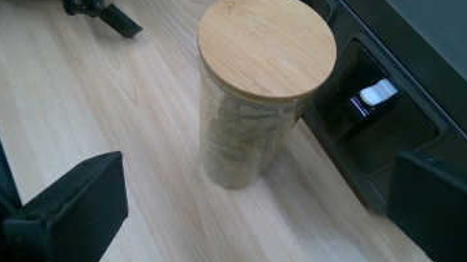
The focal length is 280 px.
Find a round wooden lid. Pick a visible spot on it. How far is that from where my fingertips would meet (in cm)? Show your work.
Where the fingertips would meet: at (251, 157), depth ≈ 11.2 cm
Round wooden lid: at (265, 38), depth ≈ 13.4 cm
Ahead = object depth - fingertip depth = 13.4 - 11.2 = 2.2 cm
Right of the fingertips ≈ 0.8 cm
Down from the fingertips ≈ -5.5 cm
Straight-line distance = √(ahead² + right² + down²) = √(2.2² + 0.8² + (-5.5)²) = 6.0 cm
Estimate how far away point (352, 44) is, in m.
0.19
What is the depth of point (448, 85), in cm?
15.4
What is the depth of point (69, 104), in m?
0.28
